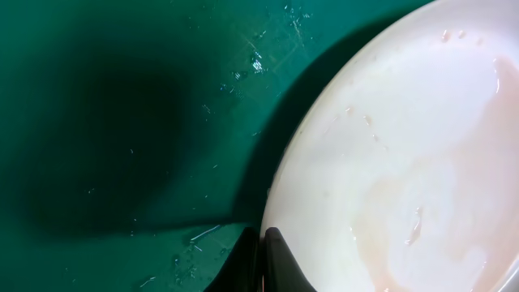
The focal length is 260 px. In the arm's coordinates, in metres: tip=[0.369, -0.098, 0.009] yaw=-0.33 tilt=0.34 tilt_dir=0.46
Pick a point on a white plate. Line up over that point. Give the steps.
White plate: pixel (406, 162)
Where the gripper would land: (250, 221)
Error right in the picture: about 0.070 m
Error up in the picture: about 0.022 m
Picture right, in the arm's axes = (cos(yaw), sin(yaw)) = (cos(-0.33), sin(-0.33)) = (0.946, -0.324)
Picture up, in the arm's axes = (-sin(yaw), cos(yaw)) = (0.324, 0.946)
Move = error right * picture right + error up * picture up = 0.070 * (0.946, -0.324) + 0.022 * (0.324, 0.946) = (0.073, -0.002) m
Target = tip + move = (0.369, -0.098) + (0.073, -0.002) = (0.442, -0.100) m
Length of the move = sqrt(0.073^2 + (-0.002)^2) = 0.073 m
Lined up before the move (within 0.02 m)? 0.073 >= 0.02, so no
